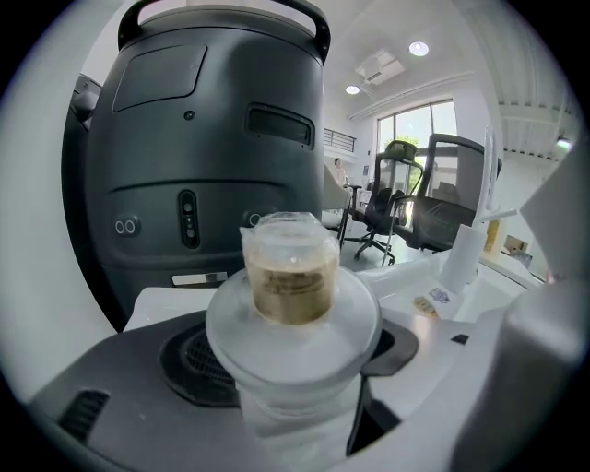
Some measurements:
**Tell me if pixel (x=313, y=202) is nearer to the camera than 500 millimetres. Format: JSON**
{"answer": true}

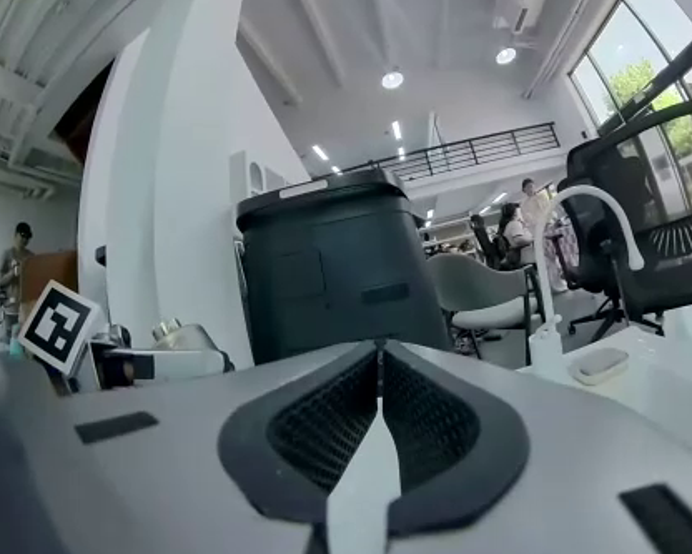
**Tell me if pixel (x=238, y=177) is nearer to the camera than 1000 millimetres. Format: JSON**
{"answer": false}

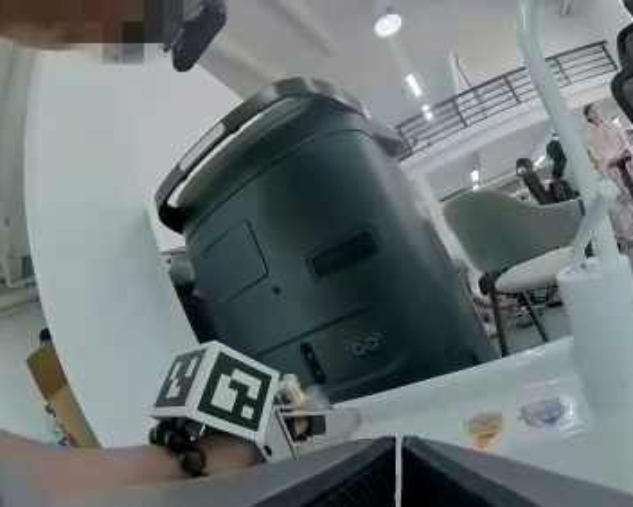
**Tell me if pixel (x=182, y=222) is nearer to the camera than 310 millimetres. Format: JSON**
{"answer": false}

